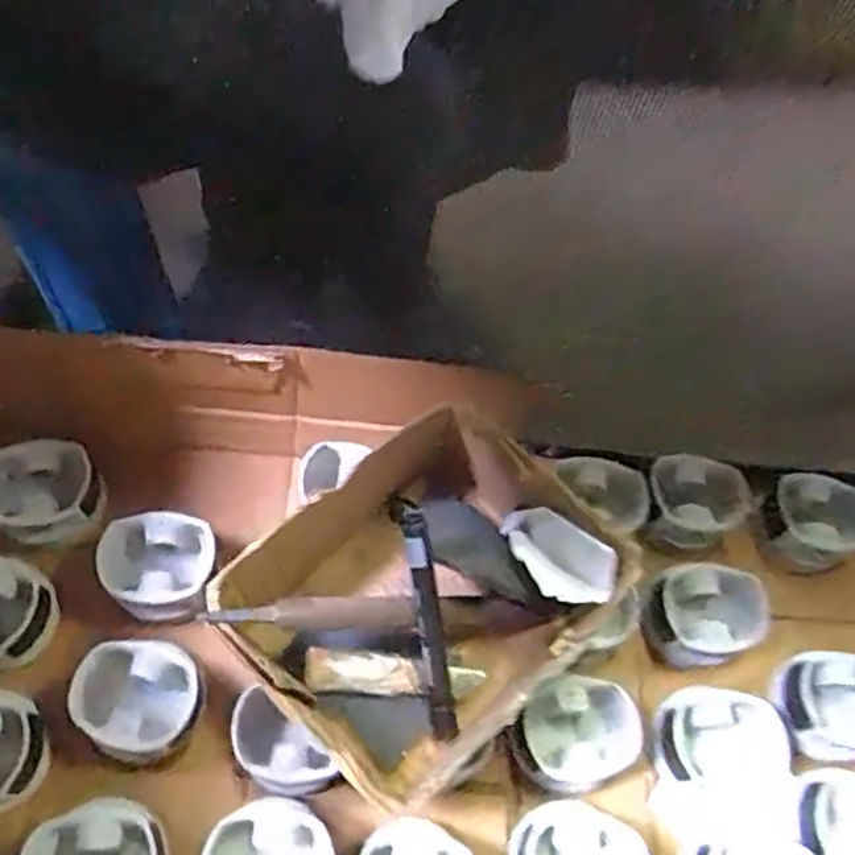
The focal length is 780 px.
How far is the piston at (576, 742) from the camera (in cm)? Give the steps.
Edges: (509, 734), (644, 734)
Real size ≈ 9.3 cm
Apparent size = 644 − 509 = 135 px
Depth = focal length × real size / apparent size = 780 × 9.3 / 135 = 53.7 cm
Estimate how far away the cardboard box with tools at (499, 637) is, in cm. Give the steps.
Edges: (296, 721), (549, 468)
Real size ≈ 23.2 cm
Apparent size = √((549 − 296)² + (721 − 468)²) = 358 px
Depth = focal length × real size / apparent size = 780 × 23.2 / 358 = 50.5 cm
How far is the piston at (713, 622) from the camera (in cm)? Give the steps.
Edges: (641, 615), (771, 615)
Real size ≈ 9.8 cm
Apparent size = 771 − 641 = 130 px
Depth = focal length × real size / apparent size = 780 × 9.8 / 130 = 58.8 cm
